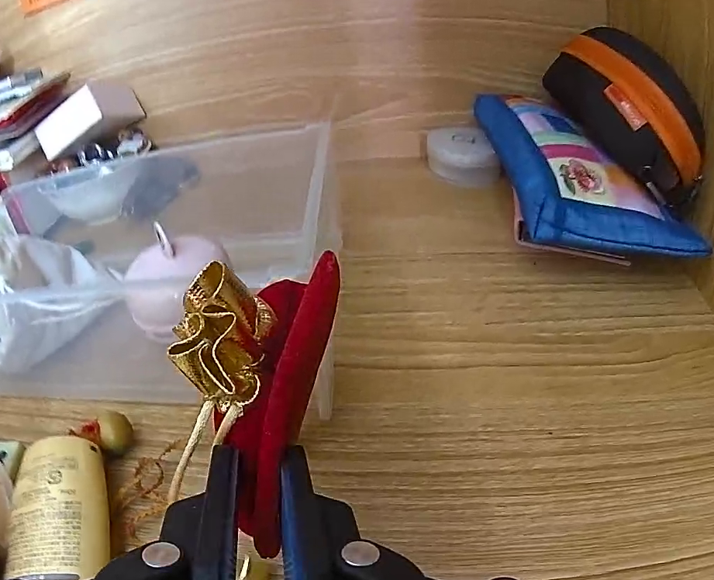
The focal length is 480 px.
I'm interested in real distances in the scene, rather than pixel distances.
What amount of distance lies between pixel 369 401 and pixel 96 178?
243mm

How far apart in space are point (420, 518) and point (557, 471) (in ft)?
0.202

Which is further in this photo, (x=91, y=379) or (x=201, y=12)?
(x=201, y=12)

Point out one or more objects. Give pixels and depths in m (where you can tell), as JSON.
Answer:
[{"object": "clear plastic bin", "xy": [319, 195]}, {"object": "black-orange case", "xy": [622, 115], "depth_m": 0.242}, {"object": "yellow tube", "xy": [56, 511], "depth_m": 0.135}, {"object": "red velvet pouch", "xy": [298, 357], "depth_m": 0.112}, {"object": "blue pouch", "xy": [585, 186], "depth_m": 0.249}]

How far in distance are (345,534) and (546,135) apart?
11.07 inches

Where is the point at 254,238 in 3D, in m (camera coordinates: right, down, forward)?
(-0.070, -0.036, 0.327)

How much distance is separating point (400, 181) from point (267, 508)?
32.6 cm

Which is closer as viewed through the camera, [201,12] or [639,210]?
[639,210]

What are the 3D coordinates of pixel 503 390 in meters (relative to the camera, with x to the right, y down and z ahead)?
(0.069, 0.044, 0.212)

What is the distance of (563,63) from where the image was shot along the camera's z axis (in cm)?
30.7

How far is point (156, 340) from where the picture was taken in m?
0.182

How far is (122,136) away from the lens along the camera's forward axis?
1.235 feet

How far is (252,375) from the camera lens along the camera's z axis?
0.118 metres

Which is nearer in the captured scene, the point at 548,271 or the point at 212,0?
the point at 548,271

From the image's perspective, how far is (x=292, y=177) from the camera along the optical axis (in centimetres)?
30.4

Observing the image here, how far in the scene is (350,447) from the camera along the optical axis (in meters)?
0.192

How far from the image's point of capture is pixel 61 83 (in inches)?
14.43

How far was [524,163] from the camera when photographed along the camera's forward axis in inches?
10.89
